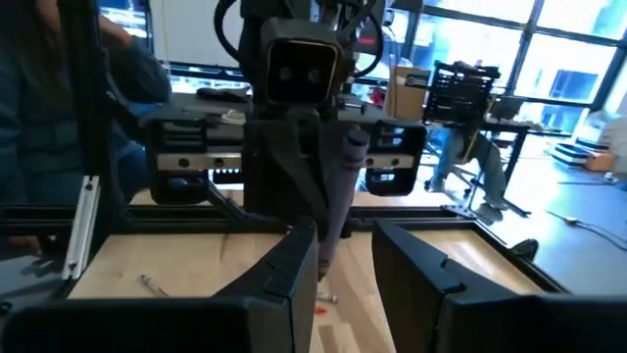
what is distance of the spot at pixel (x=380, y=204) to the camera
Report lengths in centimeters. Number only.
74.0
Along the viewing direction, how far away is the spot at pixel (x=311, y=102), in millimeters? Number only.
222
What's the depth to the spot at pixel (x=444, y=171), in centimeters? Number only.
294.7
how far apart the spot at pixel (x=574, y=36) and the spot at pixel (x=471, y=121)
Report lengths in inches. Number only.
112.9
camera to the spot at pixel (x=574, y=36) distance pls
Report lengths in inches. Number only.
152.8
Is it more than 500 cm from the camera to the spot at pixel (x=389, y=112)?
nope
